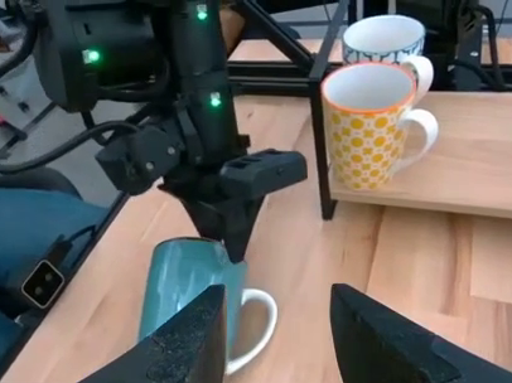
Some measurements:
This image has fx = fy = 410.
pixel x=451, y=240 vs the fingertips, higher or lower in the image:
higher
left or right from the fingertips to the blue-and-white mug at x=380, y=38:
right
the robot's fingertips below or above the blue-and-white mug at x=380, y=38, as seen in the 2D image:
below
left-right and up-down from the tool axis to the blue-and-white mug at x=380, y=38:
right by 13.0 centimeters; up by 9.2 centimeters
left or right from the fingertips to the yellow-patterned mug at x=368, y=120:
right
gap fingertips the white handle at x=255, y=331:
30.9 centimeters
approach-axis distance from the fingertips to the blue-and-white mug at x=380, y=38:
37.2 centimeters
